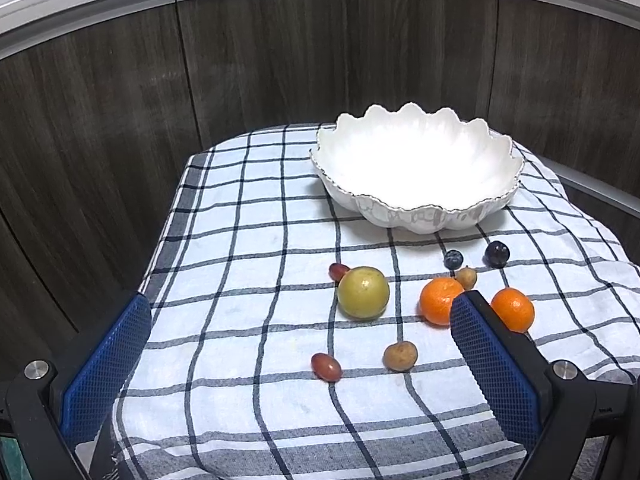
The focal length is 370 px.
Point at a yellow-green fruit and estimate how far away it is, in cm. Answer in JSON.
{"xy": [362, 290], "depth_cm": 30.8}
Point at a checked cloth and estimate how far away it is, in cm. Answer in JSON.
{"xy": [237, 454], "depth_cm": 21.5}
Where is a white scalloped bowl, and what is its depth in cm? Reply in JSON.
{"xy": [411, 169], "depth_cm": 52.7}
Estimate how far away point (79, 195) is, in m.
0.539
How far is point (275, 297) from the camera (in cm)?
35.2
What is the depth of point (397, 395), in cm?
24.9
